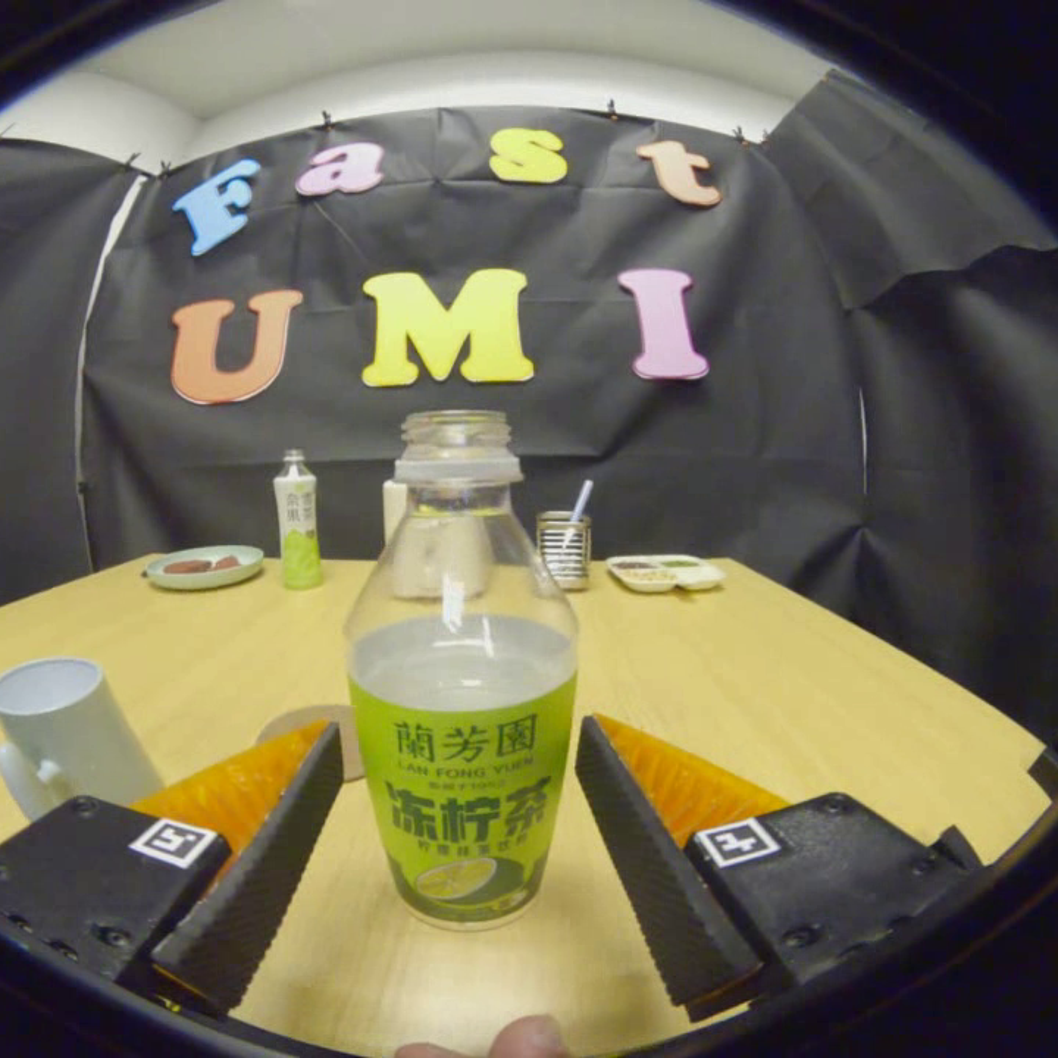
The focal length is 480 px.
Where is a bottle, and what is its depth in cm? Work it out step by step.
Pixel: (462, 622)
Edges: (348, 670), (575, 670)
Size in the image = 575 − 348 = 227 px
Actual size ≈ 6.0 cm
Distance = focal length × actual size ÷ size in the image = 480 × 6.0 ÷ 227 = 12.7 cm
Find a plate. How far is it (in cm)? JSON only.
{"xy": [181, 582], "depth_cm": 59.8}
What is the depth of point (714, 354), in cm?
75.0
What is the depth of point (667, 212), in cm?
70.2
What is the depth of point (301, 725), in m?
0.280
